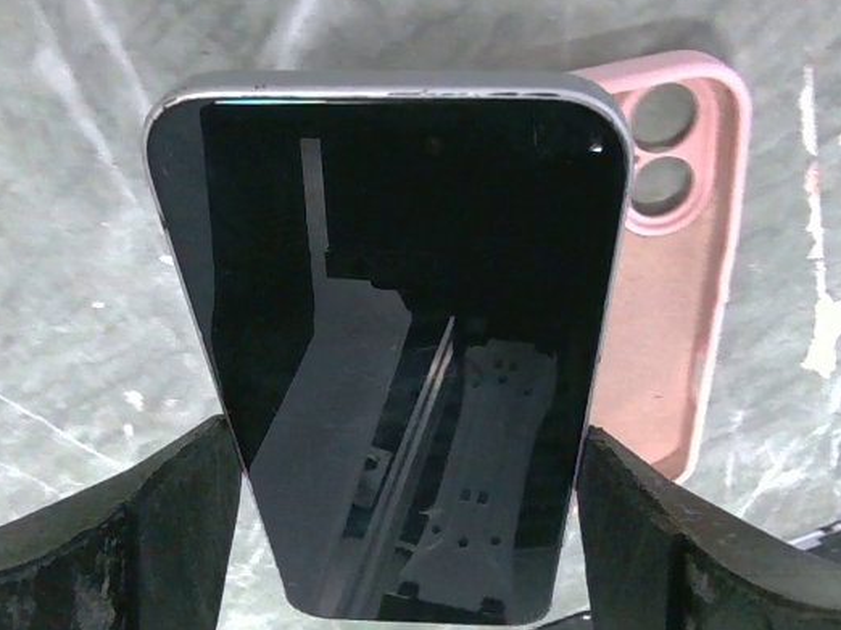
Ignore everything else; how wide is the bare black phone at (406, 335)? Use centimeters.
6.9 cm or so.

